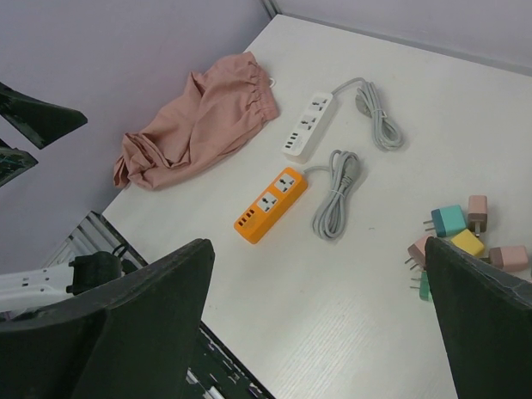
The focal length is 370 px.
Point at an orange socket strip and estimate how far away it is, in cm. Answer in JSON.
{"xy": [278, 197], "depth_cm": 69.9}
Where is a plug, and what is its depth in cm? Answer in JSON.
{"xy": [447, 216], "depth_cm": 57.4}
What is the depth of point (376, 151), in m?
0.706
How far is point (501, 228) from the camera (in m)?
0.565
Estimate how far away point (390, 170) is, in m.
0.678
